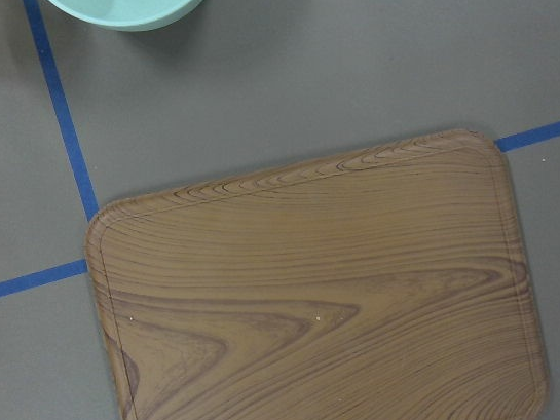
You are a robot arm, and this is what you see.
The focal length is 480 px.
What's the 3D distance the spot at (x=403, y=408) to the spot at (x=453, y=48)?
258 millimeters
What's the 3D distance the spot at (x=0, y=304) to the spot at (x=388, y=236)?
279 millimeters
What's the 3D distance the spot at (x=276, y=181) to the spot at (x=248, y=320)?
99 millimeters
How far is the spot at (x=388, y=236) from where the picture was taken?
332 millimeters
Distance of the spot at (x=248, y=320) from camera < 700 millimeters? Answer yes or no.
Yes
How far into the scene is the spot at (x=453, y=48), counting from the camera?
344 millimeters
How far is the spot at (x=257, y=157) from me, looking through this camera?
341 millimeters
